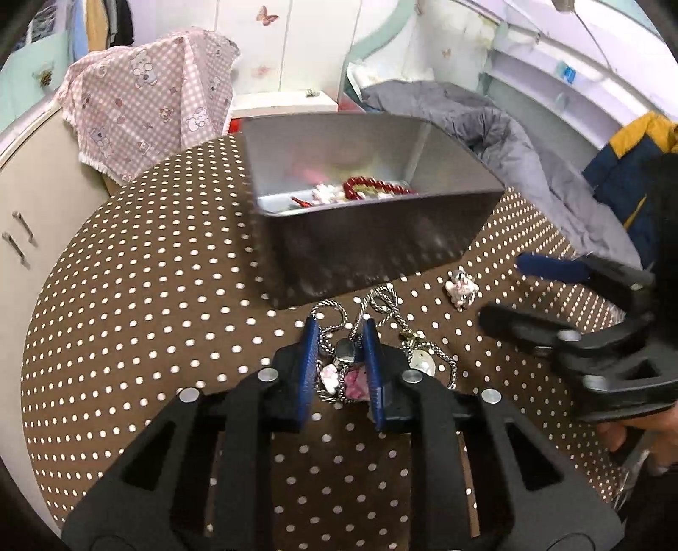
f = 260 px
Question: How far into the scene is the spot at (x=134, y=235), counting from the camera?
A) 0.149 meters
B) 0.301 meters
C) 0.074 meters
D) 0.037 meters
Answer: A)

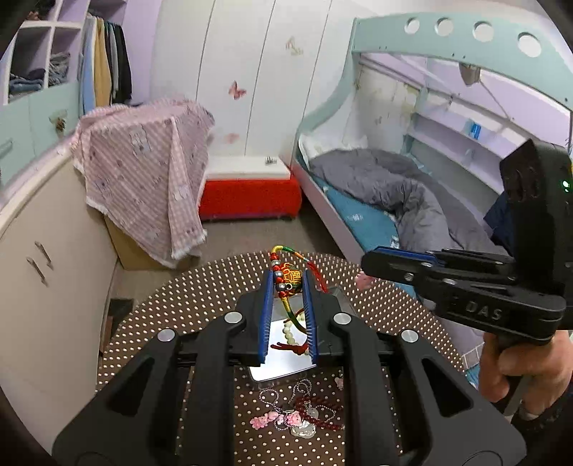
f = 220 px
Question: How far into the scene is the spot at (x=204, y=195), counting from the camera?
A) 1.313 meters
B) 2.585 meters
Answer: A)

